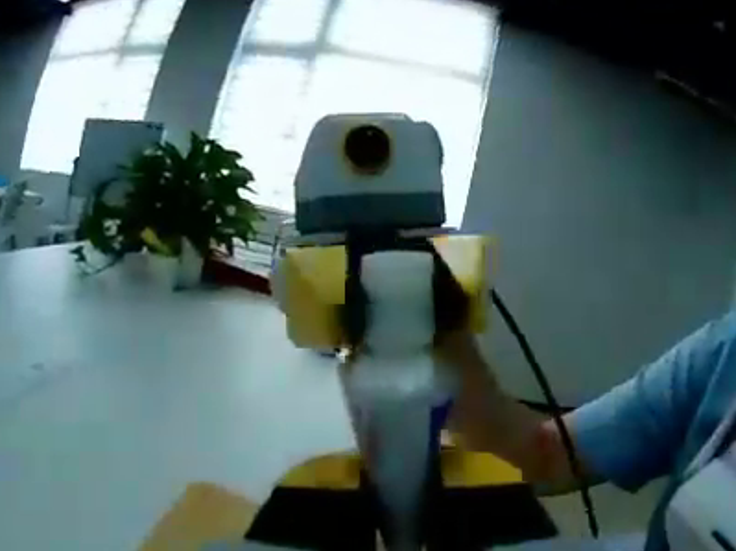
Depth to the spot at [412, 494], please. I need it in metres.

0.09 metres.

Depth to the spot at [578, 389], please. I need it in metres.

2.31 metres.

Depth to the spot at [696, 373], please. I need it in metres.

0.24 metres.

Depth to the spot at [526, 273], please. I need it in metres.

2.28 metres.

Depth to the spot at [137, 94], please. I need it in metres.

2.42 metres.

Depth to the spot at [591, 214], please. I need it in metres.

2.17 metres.

